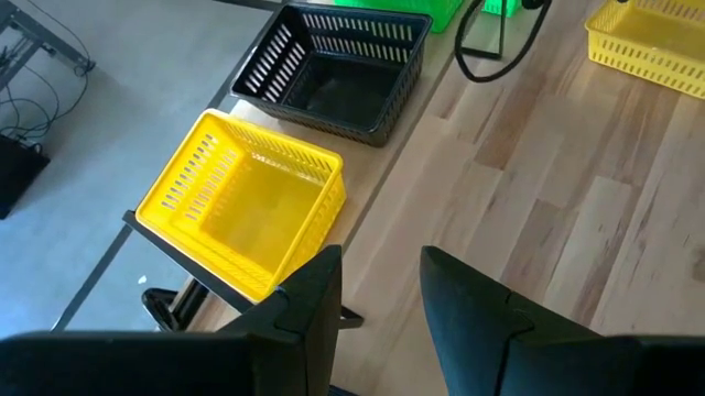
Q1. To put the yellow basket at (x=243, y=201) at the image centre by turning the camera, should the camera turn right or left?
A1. left

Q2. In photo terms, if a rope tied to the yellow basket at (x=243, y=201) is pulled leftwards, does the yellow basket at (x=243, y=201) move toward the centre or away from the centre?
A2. away from the centre

